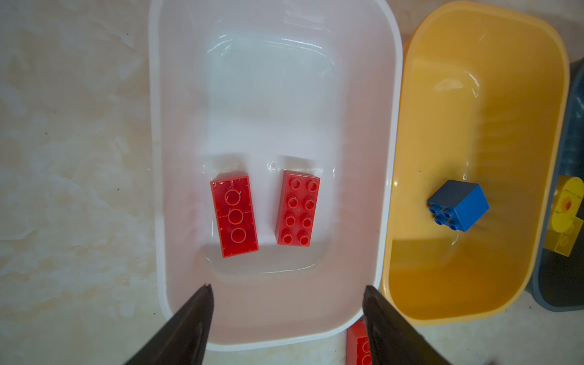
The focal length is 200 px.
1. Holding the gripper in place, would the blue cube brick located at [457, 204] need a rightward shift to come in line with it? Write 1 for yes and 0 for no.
0
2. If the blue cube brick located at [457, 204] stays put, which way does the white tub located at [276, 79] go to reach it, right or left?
right
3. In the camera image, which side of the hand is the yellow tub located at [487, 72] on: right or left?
right
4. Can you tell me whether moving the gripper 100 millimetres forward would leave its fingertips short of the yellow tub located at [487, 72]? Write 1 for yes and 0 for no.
1
